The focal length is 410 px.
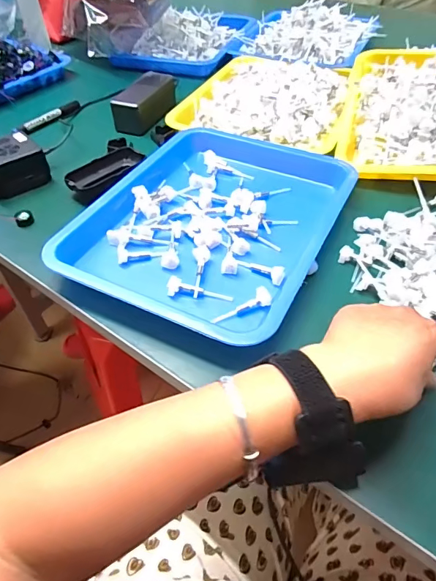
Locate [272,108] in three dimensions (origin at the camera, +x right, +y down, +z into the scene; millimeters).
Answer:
(83, -275, 620)

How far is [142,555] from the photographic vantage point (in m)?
0.451

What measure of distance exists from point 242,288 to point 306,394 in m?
0.200

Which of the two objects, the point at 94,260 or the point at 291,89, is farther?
the point at 291,89

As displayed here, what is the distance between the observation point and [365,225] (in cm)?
47.8

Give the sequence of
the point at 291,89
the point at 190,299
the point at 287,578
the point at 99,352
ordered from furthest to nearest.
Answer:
the point at 99,352, the point at 291,89, the point at 287,578, the point at 190,299

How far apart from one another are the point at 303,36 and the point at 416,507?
2.848ft

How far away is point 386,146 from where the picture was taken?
0.563 metres

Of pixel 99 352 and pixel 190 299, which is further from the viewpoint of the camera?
pixel 99 352

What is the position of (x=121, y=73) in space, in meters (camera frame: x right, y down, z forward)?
(-0.216, -0.487, 0.920)

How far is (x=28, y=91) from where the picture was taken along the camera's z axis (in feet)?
2.626

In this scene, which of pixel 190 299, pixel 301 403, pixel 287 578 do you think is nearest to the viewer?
pixel 301 403

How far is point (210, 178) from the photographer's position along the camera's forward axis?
554 mm

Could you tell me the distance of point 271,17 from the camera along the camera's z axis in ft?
3.197

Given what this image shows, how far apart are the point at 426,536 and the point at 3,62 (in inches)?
37.49

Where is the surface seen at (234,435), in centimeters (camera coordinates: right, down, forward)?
(0.9, 8.1, 23.1)

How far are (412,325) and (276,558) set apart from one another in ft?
1.204

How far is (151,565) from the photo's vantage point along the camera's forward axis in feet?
1.445

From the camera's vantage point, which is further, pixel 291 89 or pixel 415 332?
pixel 291 89

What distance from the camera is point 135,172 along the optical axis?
533 millimetres

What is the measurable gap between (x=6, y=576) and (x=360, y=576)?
0.422 metres

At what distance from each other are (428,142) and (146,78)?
46.3cm

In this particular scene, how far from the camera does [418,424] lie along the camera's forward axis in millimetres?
330
